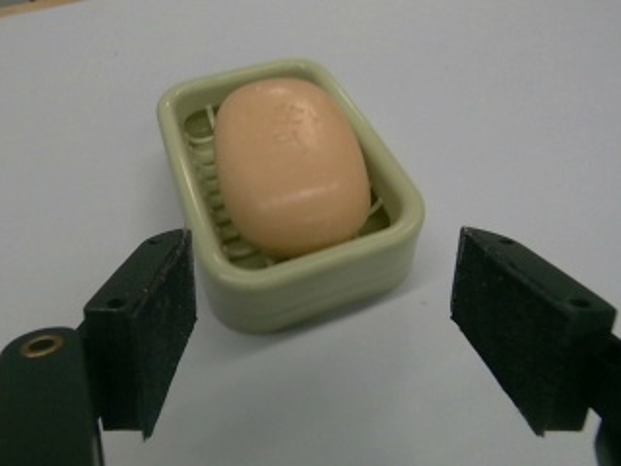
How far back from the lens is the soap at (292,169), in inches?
6.0in
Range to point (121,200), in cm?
19.7cm
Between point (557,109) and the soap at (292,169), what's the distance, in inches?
6.9in
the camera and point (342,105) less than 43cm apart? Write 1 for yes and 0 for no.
1
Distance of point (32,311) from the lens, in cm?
16.2cm
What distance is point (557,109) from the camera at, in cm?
24.2cm
